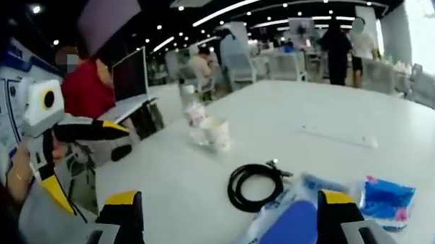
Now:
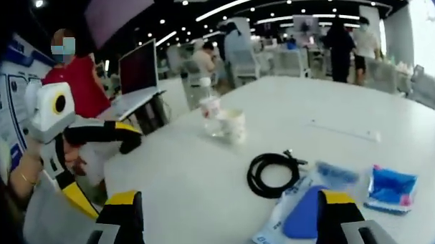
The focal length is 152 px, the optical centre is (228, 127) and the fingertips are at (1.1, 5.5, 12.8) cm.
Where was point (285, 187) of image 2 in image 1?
[266, 200]
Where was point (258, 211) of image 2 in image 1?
[235, 225]
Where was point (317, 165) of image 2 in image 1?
[302, 178]
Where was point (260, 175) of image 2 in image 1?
[241, 187]
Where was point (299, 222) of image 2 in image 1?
[277, 239]
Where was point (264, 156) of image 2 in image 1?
[246, 167]
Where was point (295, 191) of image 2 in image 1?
[276, 205]
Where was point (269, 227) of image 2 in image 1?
out of view
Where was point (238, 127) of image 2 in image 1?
[222, 135]
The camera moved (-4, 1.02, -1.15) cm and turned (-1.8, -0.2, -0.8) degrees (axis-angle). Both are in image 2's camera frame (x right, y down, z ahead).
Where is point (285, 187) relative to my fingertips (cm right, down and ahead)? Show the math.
Same point in image 1: (266, 200)
Lens distortion: too large to triangulate
Estimated depth ≈ 24.4 cm
Right of the camera ≈ 10.2 cm
Down from the camera ≈ 10.7 cm
From the fingertips = (right, down, depth) - fingertips = (10.2, 10.7, 24.4) - (1.1, 5.5, 12.8) = (9.1, 5.2, 11.6) cm
Would closing now pinch that exact spot? no
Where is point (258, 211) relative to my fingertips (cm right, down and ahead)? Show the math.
Same point in image 1: (235, 225)
Lens distortion: too large to triangulate
Estimated depth ≈ 22.4 cm
Right of the camera ≈ 5.0 cm
Down from the camera ≈ 14.2 cm
From the fingertips = (right, down, depth) - fingertips = (5.0, 14.2, 22.4) - (1.1, 5.5, 12.8) = (3.9, 8.7, 9.6) cm
Would closing now pinch that exact spot? no
